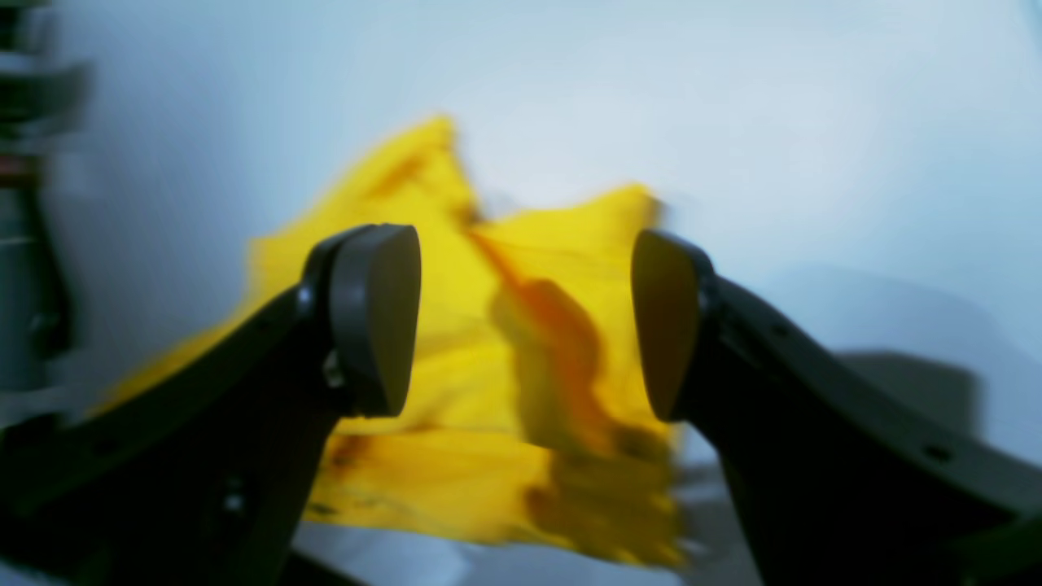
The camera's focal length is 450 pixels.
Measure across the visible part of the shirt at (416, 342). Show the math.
Physical size ≈ 23.5 cm
Opposite edges: (392, 528), (447, 119)
Size in pixels = sqrt((447 - 392)^2 + (528 - 119)^2) = 413 px
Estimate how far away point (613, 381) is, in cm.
17.7
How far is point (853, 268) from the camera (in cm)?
13.2
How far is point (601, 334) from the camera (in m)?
0.179
